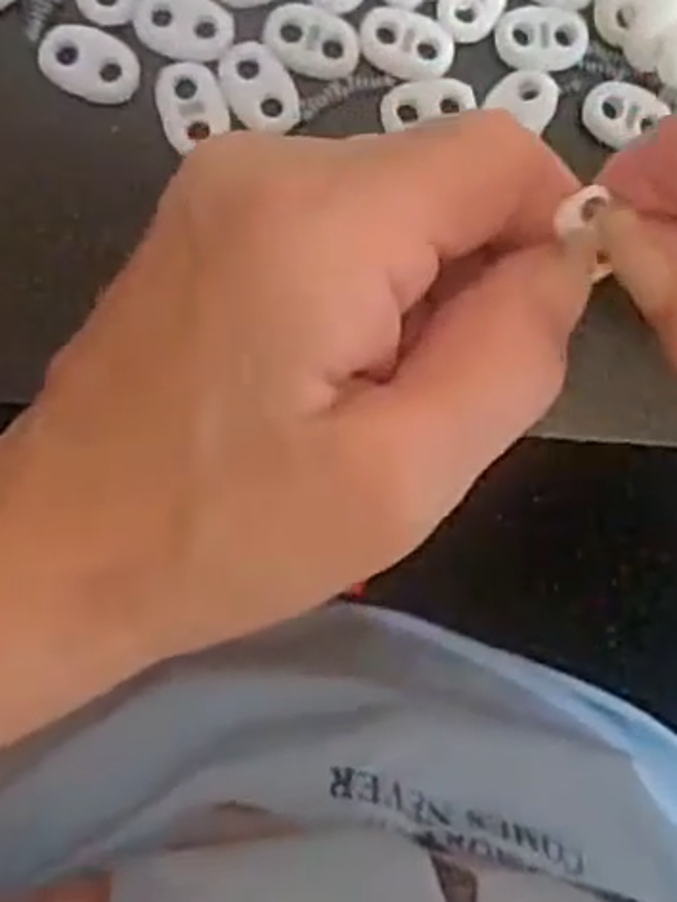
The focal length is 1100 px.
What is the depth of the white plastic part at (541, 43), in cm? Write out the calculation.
Endpoints: (493, 39), (589, 39)
Actual size ≈ 2.3 cm
Size in pixels = 589 - 493 = 96 px
Distance from the camera = focal length × actual size / size in pixels = 1100 × 2.3 / 96 = 26.4 cm
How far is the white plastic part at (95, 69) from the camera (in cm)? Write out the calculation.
Endpoints: (38, 66), (140, 66)
Actual size ≈ 2.3 cm
Size in pixels = 140 - 38 = 102 px
Distance from the camera = focal length × actual size / size in pixels = 1100 × 2.3 / 102 = 24.8 cm
